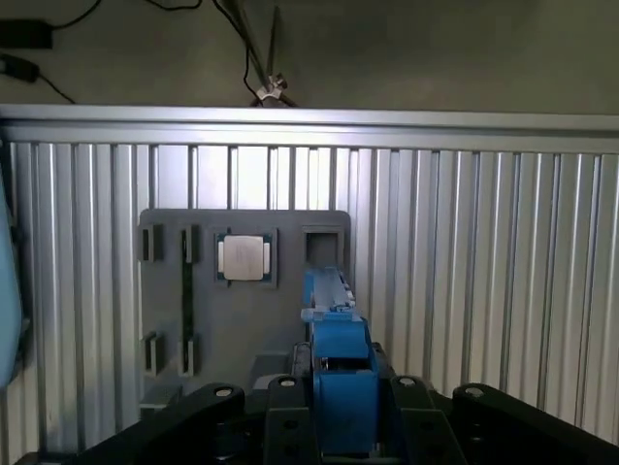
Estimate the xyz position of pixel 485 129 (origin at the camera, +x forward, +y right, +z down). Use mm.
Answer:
(372, 172, -100)

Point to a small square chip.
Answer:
(243, 258)

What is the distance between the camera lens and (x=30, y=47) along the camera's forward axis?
1161 mm

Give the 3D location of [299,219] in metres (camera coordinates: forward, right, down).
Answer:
(0.369, -0.010, -0.012)

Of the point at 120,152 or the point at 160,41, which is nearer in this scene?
the point at 120,152

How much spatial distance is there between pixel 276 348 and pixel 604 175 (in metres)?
0.37

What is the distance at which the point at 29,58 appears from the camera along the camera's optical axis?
118.2 cm

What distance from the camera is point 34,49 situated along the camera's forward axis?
1181 mm

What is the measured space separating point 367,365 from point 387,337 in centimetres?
27.1

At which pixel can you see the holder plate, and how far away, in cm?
(243,340), 37.6 cm

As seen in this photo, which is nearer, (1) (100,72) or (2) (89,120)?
(2) (89,120)

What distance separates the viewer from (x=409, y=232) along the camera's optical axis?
0.38 m

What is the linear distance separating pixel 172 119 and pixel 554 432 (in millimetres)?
375

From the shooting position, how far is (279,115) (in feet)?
1.22

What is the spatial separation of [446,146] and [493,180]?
0.189 feet

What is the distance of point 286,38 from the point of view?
1.18 meters

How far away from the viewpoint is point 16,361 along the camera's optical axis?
367mm

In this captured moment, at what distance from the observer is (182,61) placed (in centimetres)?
118.3
